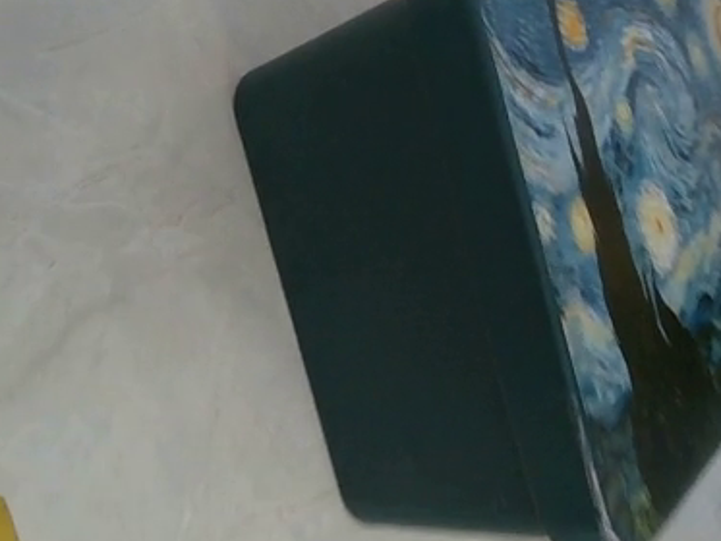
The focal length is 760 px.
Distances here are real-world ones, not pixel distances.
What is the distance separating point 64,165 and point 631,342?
0.125 metres

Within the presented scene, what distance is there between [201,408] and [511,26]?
105 millimetres

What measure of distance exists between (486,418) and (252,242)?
72 millimetres

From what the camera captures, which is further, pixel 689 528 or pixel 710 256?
pixel 689 528

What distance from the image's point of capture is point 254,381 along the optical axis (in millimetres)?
183

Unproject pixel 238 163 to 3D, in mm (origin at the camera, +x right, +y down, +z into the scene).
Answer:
(-30, -27, 189)

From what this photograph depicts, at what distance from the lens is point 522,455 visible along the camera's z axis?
152 millimetres

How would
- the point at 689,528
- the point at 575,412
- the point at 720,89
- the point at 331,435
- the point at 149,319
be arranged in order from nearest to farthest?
the point at 575,412
the point at 149,319
the point at 331,435
the point at 720,89
the point at 689,528

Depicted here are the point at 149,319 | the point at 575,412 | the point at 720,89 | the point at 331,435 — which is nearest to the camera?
the point at 575,412

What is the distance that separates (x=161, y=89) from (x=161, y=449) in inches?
3.18

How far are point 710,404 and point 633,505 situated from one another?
0.055 metres

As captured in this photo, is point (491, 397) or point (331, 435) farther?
point (331, 435)

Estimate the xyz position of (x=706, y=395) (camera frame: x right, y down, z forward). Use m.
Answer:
(0.088, 0.032, 0.190)

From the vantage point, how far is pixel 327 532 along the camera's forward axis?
7.53 inches

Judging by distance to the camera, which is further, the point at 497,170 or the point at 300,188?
the point at 300,188

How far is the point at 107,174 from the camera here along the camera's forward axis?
16.3 cm

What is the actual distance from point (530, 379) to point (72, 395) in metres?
0.089

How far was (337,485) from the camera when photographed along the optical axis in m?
0.196

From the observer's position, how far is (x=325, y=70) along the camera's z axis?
16.7 cm

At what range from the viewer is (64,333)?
0.151 metres

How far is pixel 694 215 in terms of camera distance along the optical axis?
205 millimetres

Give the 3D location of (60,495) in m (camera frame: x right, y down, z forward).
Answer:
(-0.057, 0.043, 0.146)

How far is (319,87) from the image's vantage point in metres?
0.169
